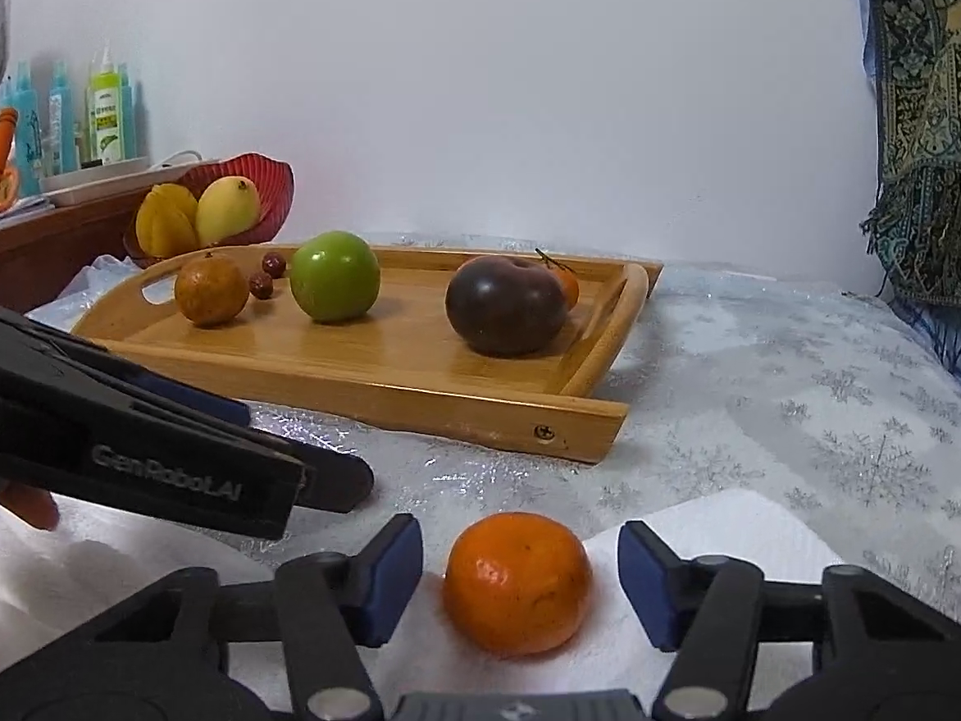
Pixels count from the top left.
Starting above the green apple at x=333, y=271, does the gripper need to move left in the image to reach the dark purple fruit at x=507, y=308?
=> no
If the robot exchanged the positions of the dark purple fruit at x=507, y=308 and the green apple, would the dark purple fruit at x=507, y=308 appear on the right or left of the green apple?
=> left
